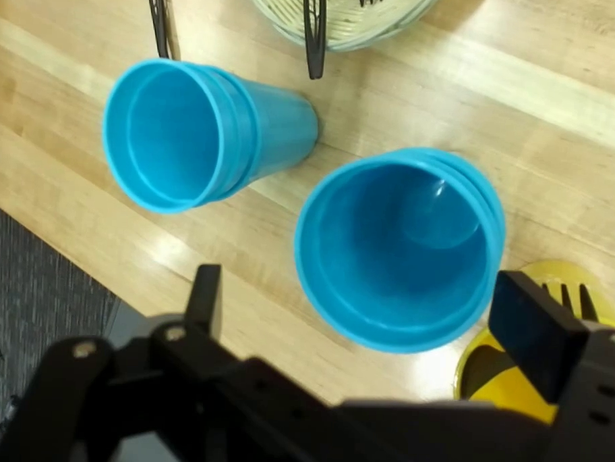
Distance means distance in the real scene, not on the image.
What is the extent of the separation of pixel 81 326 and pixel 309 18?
212.7 centimetres

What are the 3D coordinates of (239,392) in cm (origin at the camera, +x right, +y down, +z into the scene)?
(-1.2, 2.8, 8.6)

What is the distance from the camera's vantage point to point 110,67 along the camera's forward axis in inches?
17.12

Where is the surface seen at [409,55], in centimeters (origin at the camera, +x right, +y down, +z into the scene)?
(6.7, -11.5, 33.2)

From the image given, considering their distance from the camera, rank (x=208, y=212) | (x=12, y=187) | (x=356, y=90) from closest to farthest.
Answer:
(x=356, y=90) → (x=208, y=212) → (x=12, y=187)

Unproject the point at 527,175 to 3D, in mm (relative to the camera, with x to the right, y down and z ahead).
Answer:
(137, -34, 322)

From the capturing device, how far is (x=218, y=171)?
0.757 ft

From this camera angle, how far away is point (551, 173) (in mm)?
317

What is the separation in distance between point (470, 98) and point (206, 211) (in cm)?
22.9

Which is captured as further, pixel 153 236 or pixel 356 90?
pixel 153 236

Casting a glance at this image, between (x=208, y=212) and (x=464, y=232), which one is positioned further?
(x=208, y=212)

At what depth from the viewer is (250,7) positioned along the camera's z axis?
37.0 centimetres

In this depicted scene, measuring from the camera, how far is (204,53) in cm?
39.4

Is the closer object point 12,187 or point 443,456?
point 443,456

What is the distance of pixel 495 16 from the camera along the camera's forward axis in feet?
1.012

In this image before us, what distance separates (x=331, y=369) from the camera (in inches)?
16.07

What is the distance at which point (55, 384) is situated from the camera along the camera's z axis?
9.0 centimetres

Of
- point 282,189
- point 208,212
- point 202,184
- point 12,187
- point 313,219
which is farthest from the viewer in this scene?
point 12,187

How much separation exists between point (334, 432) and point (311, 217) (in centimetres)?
13.4

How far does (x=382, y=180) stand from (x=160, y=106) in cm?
12.6

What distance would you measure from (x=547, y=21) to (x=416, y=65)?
7.6cm

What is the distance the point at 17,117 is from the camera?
499mm

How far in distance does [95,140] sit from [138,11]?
0.126 m
